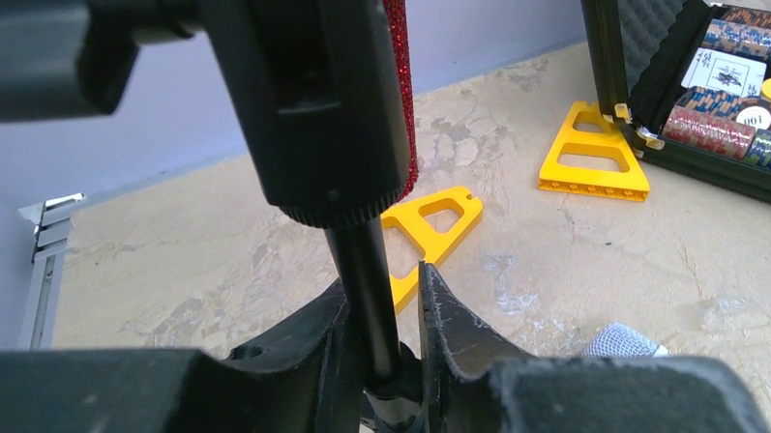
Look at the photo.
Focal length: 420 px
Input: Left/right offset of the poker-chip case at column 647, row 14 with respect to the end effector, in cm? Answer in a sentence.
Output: Seen from the wrist camera, the poker-chip case at column 647, row 14 is offset from the fingertips by 24.8cm right.
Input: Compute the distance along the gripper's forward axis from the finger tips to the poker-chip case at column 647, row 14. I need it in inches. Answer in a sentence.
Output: The fingertips would draw level with the poker-chip case at column 647, row 14 after a forward move of 13.7in.
